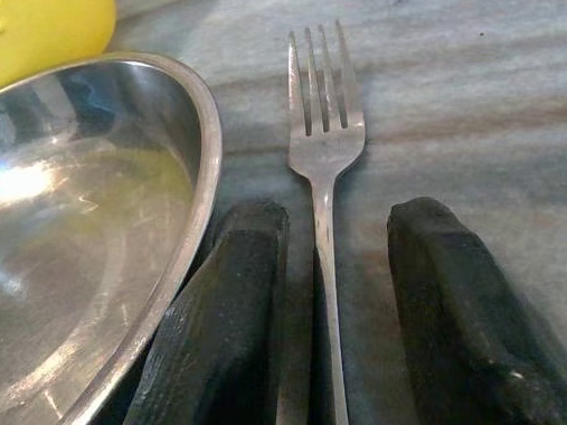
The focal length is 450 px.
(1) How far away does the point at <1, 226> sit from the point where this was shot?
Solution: 5.9 inches
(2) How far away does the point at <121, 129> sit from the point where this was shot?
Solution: 6.0 inches
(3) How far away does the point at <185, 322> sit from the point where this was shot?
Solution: 2.5 inches
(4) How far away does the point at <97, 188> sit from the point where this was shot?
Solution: 5.8 inches
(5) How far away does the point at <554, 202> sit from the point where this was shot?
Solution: 3.7 inches
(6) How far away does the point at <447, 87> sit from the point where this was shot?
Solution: 4.9 inches
